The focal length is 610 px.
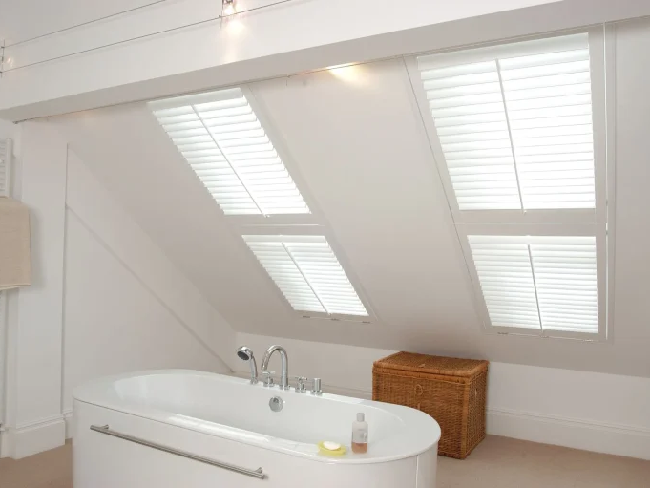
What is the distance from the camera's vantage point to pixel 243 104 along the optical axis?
10.4 feet

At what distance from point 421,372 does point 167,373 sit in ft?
5.11

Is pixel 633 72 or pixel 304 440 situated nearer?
pixel 633 72

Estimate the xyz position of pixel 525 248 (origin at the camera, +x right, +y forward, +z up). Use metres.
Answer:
(1.07, 3.24, -0.03)

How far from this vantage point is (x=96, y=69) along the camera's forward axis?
9.82ft

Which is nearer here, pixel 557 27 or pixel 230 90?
pixel 557 27

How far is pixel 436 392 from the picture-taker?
3779mm

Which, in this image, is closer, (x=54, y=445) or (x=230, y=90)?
(x=230, y=90)

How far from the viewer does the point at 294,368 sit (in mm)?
4977

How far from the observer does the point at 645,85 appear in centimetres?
235

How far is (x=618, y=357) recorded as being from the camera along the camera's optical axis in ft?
11.9

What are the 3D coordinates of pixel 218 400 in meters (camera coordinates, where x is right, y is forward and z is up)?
(-0.60, 3.40, -0.88)

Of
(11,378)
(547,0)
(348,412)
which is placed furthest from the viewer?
(11,378)

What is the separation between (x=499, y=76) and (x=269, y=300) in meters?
2.59

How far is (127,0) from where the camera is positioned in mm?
2790

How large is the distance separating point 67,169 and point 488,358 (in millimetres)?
3081

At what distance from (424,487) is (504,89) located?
1682mm

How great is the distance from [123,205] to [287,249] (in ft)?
4.14

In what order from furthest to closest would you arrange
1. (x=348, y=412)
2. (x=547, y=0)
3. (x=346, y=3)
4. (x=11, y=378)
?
1. (x=11, y=378)
2. (x=348, y=412)
3. (x=346, y=3)
4. (x=547, y=0)

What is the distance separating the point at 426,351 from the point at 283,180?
1737 millimetres

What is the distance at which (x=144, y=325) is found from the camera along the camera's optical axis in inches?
178

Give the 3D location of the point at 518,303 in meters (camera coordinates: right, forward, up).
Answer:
(1.14, 3.57, -0.35)

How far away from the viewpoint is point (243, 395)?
3.29 meters
